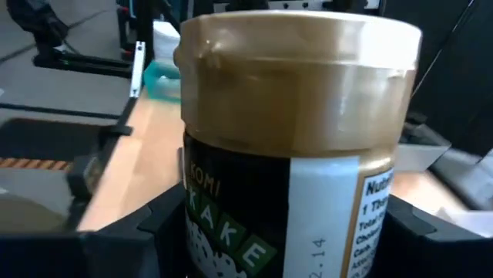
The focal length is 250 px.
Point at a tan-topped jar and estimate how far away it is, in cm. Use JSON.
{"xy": [296, 132], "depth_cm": 5.4}
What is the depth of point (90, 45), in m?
2.633
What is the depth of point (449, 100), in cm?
163.5
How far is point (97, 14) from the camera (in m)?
3.286
